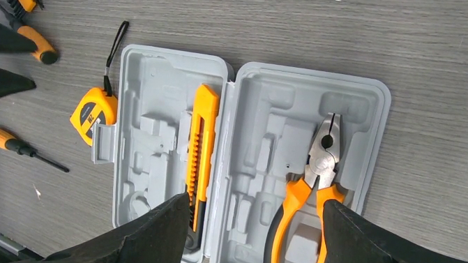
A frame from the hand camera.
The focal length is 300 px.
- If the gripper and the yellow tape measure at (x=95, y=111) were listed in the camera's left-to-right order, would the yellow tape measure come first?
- Yes.
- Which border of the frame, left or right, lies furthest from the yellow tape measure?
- Right.
